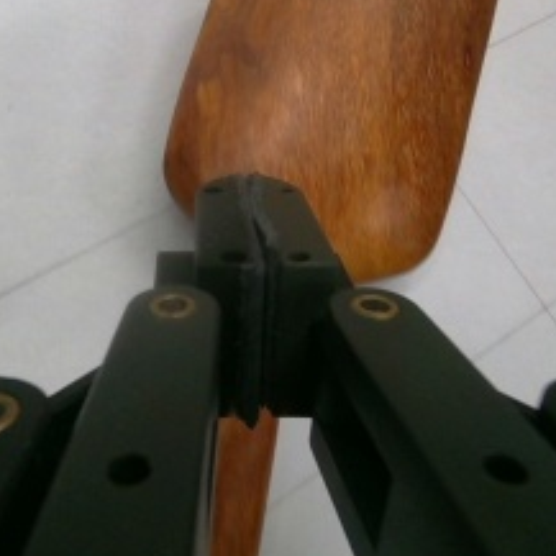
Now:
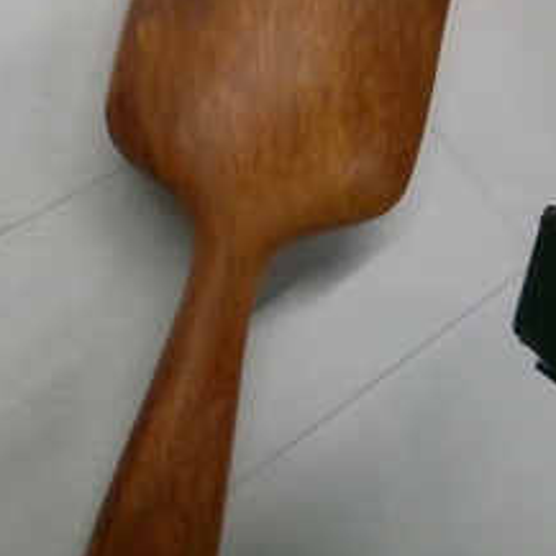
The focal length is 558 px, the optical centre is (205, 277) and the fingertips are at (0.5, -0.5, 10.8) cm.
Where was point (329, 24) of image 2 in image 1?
[373, 97]
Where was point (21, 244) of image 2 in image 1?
[75, 278]
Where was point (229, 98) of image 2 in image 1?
[281, 161]
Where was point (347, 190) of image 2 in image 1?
[382, 250]
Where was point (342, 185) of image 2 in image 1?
[378, 245]
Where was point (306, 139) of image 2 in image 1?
[349, 202]
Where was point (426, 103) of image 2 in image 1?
[455, 171]
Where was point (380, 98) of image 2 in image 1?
[416, 166]
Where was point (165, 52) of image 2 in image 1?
[223, 114]
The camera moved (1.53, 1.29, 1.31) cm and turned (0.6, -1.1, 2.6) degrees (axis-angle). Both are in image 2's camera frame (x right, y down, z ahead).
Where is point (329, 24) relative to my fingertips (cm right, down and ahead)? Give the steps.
In image 1: (373, 97)
Lens distortion: small
Corrected for the turn = (373, 97) rotated by (-0.6, 1.1, -2.6) degrees = (376, 95)
Disparity in y = 95 - 24 = 71 px
Pixels from centre = 95 - 277 = -182 px
Depth = (focal length · move down - pixels from centre · move ahead) / disparity = (558 · 1.29 - (-182) · 1.31) / 71 = (719.82 - (-238.42)) / 71 = 958.24 / 71 = 13.5 cm
Right of the camera = (x - centre x) · depth / focal length = (329 - 205) · 13.5 / 558 = 3.0 cm
Down from the camera = (y - centre y) · depth / focal length = (24 - 277) · 13.5 / 558 = -6.1 cm
Offset = (right, down, depth) - fingertips = (3.0, -6.1, 13.5) - (0.5, -0.5, 10.8) = (2.5, -5.6, 2.7) cm
Is that point where the fingertips would close? no
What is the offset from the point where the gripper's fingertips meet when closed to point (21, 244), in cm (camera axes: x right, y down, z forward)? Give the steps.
In image 1: (75, 278)
Lens distortion: small
Corrected for the turn = (75, 278) rotated by (-0.6, 1.1, -2.6) degrees = (87, 289)
Disparity in x = 87 - 21 = 66 px
Pixels from centre = 87 - 205 = -118 px
Depth = (focal length · move right - pixels from centre · move ahead) / disparity = (558 · 1.53 - (-118) · 1.31) / 66 = (853.74 - (-154.58)) / 66 = 1008.32 / 66 = 15.3 cm
Right of the camera = (x - centre x) · depth / focal length = (21 - 205) · 15.3 / 558 = -5.0 cm
Down from the camera = (y - centre y) · depth / focal length = (244 - 277) · 15.3 / 558 = -0.9 cm
Offset = (right, down, depth) - fingertips = (-5.0, -0.9, 15.3) - (0.5, -0.5, 10.8) = (-5.5, -0.4, 4.5) cm
Is that point where the fingertips would close? no
